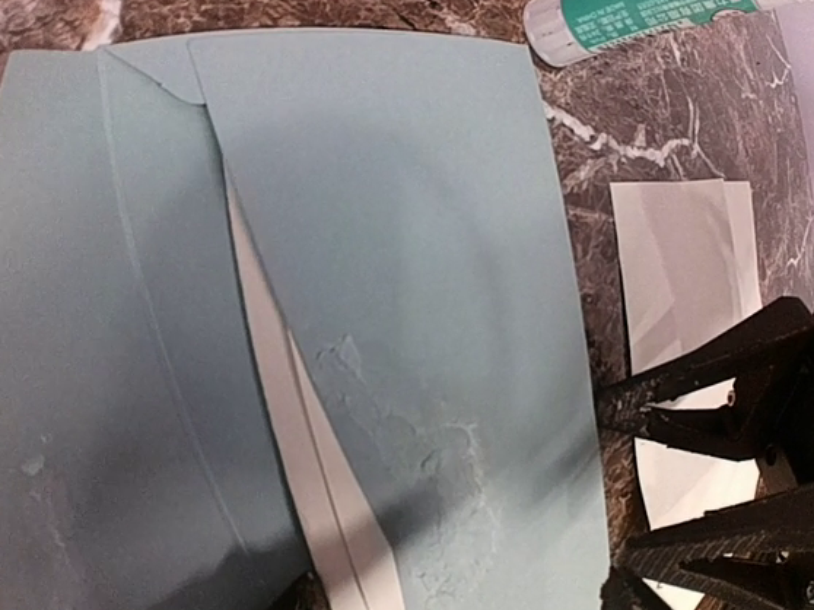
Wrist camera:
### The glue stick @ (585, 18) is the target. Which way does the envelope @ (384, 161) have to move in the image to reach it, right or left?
right

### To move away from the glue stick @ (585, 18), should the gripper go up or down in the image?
down

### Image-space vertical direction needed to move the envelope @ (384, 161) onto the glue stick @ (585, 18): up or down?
up

